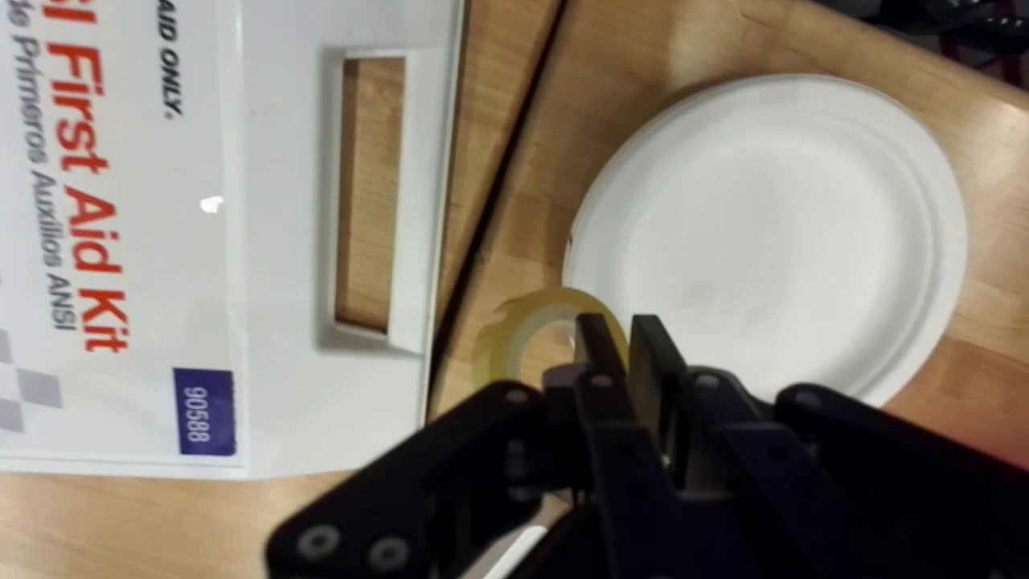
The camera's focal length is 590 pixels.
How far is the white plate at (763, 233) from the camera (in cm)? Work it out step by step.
Actual size ≈ 14.7 cm
Opposite edges: (621, 147), (953, 311)
Size in pixels = √((953 − 621)² + (311 − 147)²) = 370 px
Distance = focal length × actual size / size in pixels = 590 × 14.7 / 370 = 23.4 cm
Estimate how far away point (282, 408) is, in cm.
22.5
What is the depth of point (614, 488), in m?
0.09
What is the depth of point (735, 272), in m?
0.24
